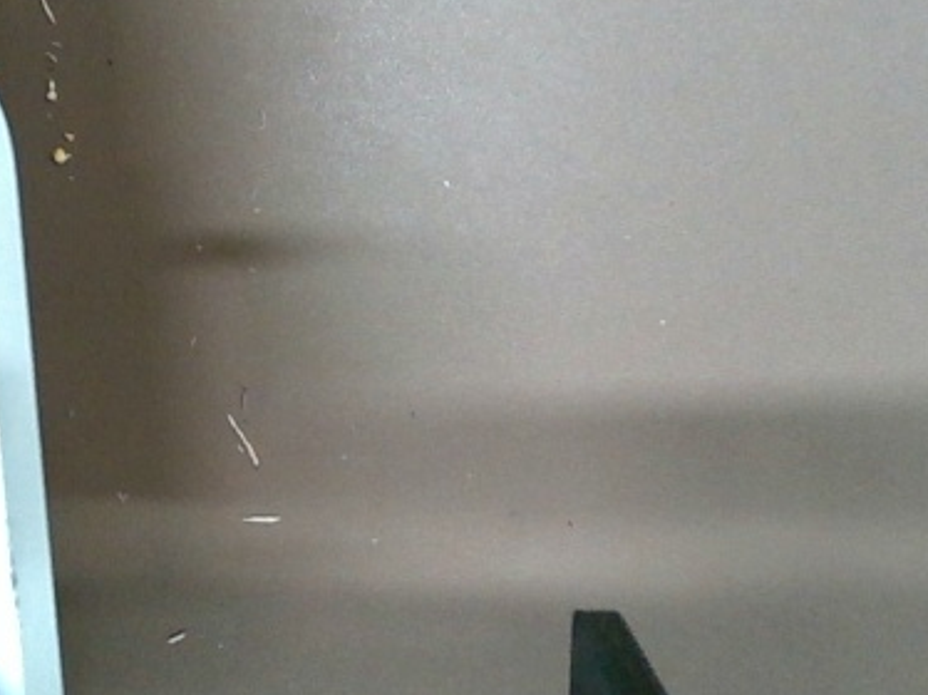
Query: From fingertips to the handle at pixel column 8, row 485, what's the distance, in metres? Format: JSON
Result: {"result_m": 0.059}
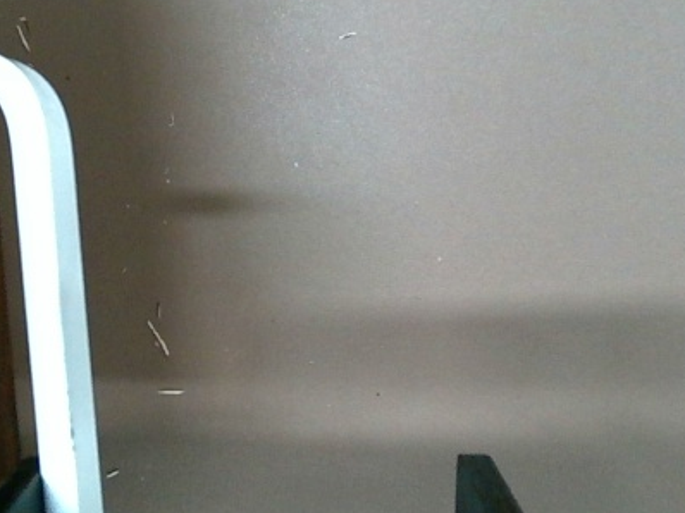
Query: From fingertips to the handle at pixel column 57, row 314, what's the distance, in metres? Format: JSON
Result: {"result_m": 0.067}
